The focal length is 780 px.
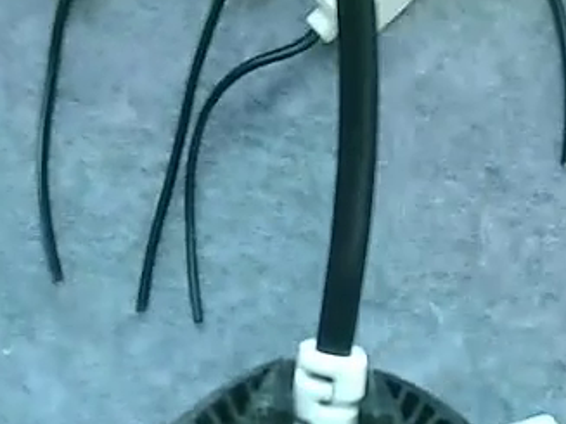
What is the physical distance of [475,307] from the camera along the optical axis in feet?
0.818

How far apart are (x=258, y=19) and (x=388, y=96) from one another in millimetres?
62

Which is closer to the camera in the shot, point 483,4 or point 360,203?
point 360,203

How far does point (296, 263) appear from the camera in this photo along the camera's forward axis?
0.916ft

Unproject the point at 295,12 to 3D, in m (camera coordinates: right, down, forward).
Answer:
(0.005, -0.074, 0.296)

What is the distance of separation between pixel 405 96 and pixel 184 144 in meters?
0.090

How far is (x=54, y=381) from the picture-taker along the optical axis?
0.316 metres

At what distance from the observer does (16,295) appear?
33.1 centimetres

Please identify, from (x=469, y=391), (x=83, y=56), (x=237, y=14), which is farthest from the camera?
(x=83, y=56)

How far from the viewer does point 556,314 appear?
0.238 metres

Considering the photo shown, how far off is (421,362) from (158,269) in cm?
10.9

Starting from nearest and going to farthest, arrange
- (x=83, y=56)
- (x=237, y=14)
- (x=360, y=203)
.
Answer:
(x=360, y=203), (x=237, y=14), (x=83, y=56)

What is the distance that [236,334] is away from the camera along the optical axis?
0.285m

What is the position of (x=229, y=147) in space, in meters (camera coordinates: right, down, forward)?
(-0.020, -0.024, 0.299)

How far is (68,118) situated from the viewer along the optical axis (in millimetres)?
334

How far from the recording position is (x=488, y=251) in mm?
250

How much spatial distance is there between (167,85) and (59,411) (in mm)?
133

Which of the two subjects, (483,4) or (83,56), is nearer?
(483,4)

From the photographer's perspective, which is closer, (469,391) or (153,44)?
(469,391)

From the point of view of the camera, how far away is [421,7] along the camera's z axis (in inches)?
10.82

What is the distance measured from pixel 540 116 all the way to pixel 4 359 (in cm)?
22.9

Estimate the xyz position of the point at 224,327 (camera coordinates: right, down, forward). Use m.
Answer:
(-0.021, 0.042, 0.288)

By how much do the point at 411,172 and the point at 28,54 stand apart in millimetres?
179
